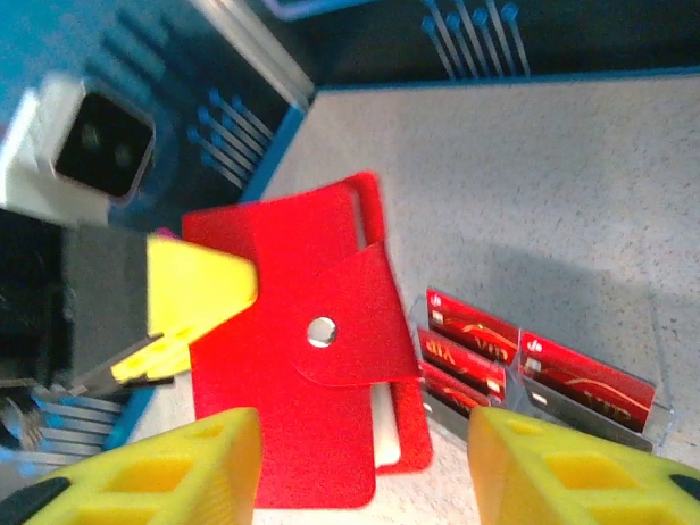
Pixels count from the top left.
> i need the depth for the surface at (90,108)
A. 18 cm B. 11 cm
A
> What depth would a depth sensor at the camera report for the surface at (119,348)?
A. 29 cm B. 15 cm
B
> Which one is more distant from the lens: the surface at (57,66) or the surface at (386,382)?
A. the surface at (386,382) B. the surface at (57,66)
B
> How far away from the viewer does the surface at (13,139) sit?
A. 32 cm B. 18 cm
B
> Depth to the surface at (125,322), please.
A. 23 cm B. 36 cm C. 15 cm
C
